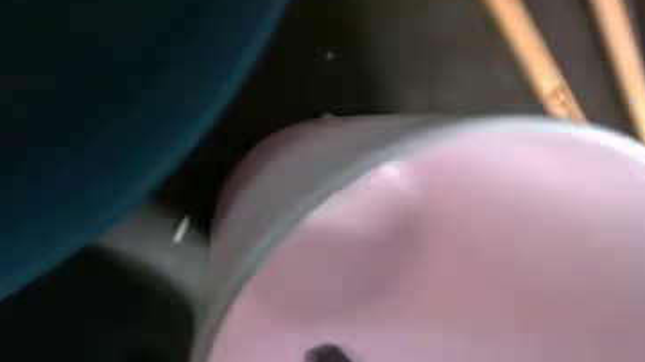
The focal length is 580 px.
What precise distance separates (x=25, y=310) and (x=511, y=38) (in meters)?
0.144

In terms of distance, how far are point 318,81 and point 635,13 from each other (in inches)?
3.66

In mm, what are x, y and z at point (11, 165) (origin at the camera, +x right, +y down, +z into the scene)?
(-61, -3, 106)

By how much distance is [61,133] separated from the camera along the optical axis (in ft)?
0.354

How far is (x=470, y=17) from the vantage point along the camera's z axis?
159mm

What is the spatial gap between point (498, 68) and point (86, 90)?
10.8cm

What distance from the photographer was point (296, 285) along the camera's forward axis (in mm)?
144

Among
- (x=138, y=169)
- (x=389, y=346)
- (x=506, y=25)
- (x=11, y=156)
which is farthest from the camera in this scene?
(x=506, y=25)

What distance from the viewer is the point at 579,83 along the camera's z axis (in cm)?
17.3

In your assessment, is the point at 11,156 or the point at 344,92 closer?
the point at 11,156

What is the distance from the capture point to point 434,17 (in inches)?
6.14

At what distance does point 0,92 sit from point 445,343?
11.1 cm

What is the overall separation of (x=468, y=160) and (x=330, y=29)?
0.163 ft

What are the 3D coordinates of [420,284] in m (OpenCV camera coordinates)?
(0.022, 0.024, 0.141)

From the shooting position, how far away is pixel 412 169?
5.51 inches

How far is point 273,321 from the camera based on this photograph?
0.462ft

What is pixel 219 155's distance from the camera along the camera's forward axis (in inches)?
5.69

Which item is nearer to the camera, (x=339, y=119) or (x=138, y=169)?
(x=138, y=169)

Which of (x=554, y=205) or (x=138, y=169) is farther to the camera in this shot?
(x=554, y=205)

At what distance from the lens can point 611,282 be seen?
0.104m

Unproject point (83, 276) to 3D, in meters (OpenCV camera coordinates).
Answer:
(-0.060, 0.024, 0.138)

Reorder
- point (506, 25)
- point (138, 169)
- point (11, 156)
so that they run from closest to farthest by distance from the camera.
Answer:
point (138, 169) → point (11, 156) → point (506, 25)

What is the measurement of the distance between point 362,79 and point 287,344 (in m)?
0.069
